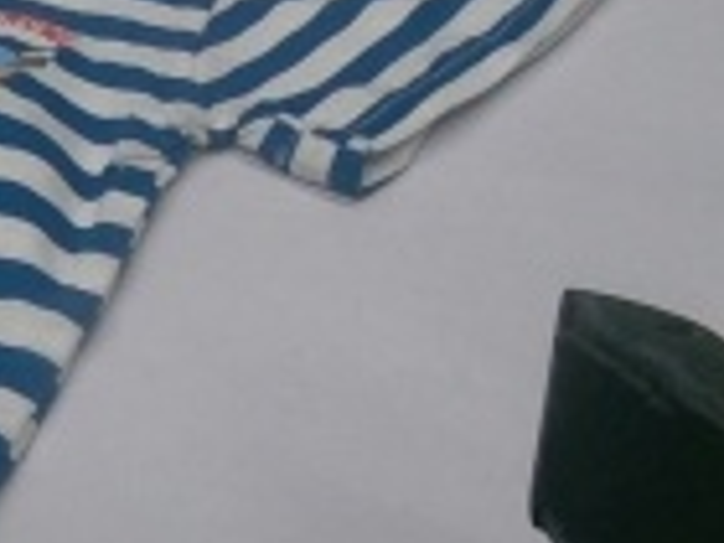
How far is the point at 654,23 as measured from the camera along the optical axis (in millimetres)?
295

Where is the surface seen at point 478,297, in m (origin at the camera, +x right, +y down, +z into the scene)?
(0.020, 0.005, 0.215)

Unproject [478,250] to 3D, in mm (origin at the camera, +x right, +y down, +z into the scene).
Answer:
(21, -4, 226)

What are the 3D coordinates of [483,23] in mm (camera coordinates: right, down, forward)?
(28, -60, 288)

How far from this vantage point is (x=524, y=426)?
0.629 ft

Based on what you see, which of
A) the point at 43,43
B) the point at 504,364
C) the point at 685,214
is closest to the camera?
the point at 504,364

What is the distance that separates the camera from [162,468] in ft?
0.589

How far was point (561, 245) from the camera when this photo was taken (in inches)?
8.98

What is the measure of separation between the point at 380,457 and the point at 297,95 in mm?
102

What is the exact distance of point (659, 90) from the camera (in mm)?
272

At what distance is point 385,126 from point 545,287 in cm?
5.2

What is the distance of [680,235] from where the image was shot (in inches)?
9.14

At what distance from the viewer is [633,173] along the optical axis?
24.8cm

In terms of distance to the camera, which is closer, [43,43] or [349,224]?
[349,224]

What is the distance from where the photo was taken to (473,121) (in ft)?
0.852

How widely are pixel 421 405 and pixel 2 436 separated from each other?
7.0cm

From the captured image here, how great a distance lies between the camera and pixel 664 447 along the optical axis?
0.289 ft

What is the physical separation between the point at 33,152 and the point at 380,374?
9.0 centimetres

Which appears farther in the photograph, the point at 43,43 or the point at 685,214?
the point at 43,43

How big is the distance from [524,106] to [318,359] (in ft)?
0.308

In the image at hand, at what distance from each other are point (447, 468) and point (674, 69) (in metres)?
0.134

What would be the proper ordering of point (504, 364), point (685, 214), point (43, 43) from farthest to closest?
point (43, 43), point (685, 214), point (504, 364)

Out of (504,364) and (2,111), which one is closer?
(504,364)
